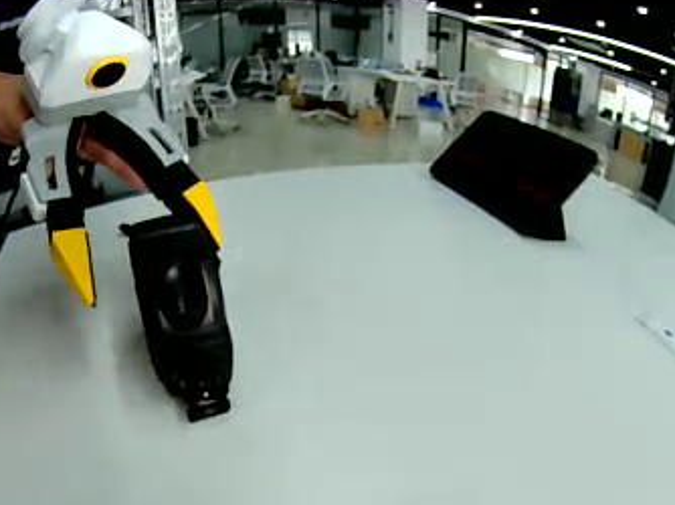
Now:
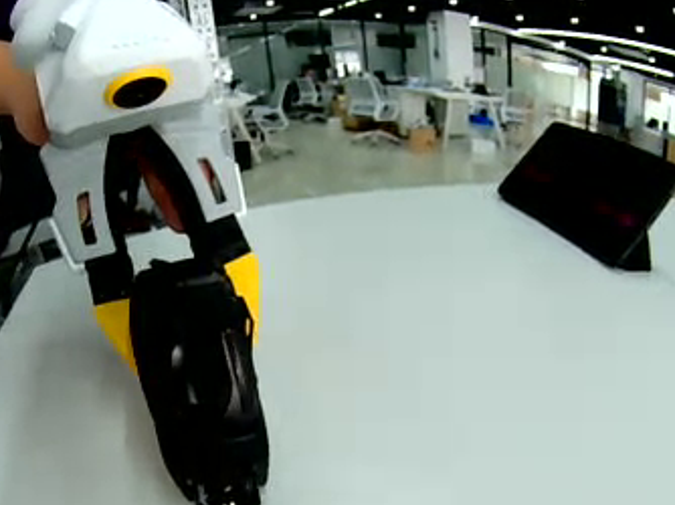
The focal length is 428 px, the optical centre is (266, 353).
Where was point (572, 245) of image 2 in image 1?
[493, 217]
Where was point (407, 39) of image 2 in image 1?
[361, 21]
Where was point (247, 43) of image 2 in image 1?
[200, 20]
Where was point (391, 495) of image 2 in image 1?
[326, 393]
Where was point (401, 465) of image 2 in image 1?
[334, 372]
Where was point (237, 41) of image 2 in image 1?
[190, 18]
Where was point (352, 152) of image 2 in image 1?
[299, 130]
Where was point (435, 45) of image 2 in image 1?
[390, 28]
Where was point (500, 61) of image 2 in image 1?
[454, 46]
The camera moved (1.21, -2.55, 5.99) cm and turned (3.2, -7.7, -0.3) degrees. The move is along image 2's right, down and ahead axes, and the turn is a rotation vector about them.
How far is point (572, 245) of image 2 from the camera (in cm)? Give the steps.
Match in image 1: (493, 217)
Lens distortion: too large to triangulate
Depth by eye ≈ 35.0 cm
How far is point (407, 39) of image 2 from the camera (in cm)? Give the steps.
Match in image 1: (361, 21)
Lens distortion: too large to triangulate
Depth by eye ≈ 426.3 cm
